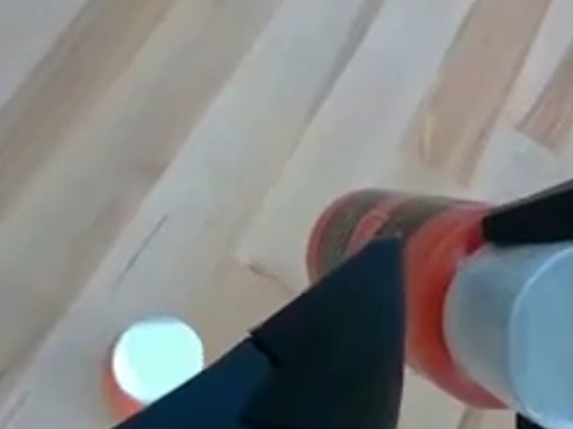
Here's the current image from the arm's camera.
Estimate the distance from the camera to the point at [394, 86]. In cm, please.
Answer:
Roughly 42.1 cm from the viewpoint.
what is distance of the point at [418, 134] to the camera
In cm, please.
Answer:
It's 41.6 cm away.
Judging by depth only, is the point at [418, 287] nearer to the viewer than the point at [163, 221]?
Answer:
Yes.
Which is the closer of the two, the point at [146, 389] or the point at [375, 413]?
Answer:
Looks like the point at [375, 413].
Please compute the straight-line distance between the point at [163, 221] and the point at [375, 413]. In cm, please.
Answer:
approx 30.6 cm
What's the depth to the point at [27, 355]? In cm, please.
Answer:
Depth: 35.7 cm.
